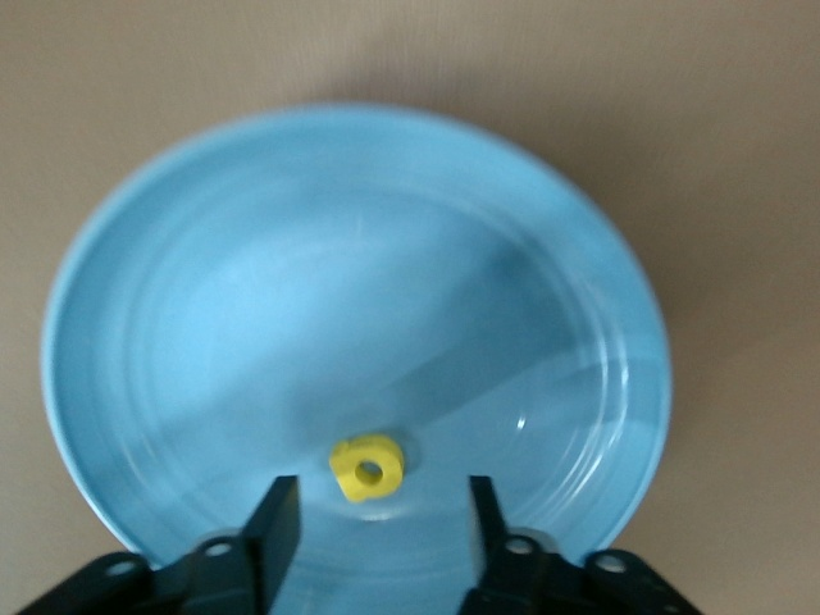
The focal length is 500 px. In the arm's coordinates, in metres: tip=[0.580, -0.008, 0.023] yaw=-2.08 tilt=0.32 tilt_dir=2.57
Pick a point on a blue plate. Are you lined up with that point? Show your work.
Blue plate: at (320, 281)
Spot straight below the gripper: (385, 470)
Offset right in the image: about -0.018 m
Offset up in the image: about 0.069 m
Image right, in the arm's axes = (cos(yaw), sin(yaw)) = (cos(-2.08), sin(-2.08)) = (-0.487, -0.873)
Image up, in the arm's axes = (-sin(yaw), cos(yaw)) = (0.873, -0.487)
Move = offset right * image right + offset up * image up = -0.018 * (-0.487, -0.873) + 0.069 * (0.873, -0.487) = (0.069, -0.018) m
New position = tip + move = (0.580, -0.008) + (0.069, -0.018) = (0.649, -0.026) m
Distance to move = sqrt(0.069^2 + (-0.018)^2) = 0.071 m
Lined up (within 0.02 m)? 0.071 >= 0.02, so no
